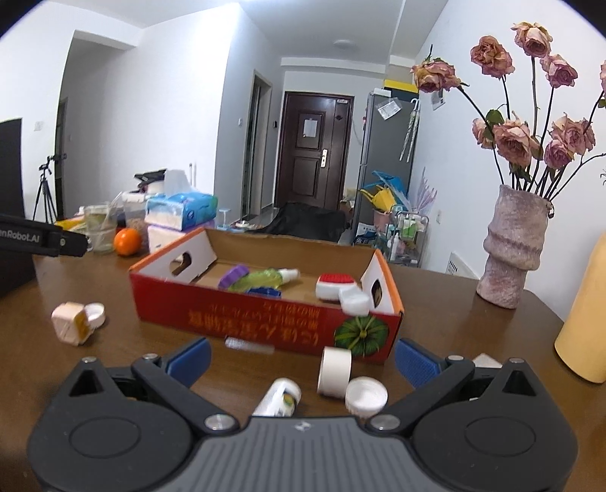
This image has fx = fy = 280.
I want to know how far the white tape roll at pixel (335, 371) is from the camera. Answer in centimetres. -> roughly 24.5 centimeters
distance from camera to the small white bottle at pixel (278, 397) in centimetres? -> roughly 22.0 centimeters
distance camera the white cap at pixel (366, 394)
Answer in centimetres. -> roughly 24.7 centimeters
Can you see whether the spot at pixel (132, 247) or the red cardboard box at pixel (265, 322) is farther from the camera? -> the spot at pixel (132, 247)
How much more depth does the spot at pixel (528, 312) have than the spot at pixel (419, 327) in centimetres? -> roughly 7.4 centimeters
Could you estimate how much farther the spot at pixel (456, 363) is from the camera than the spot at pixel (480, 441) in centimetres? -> roughly 3.9 centimeters
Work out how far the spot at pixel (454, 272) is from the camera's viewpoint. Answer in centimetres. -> roughly 134.6 centimeters
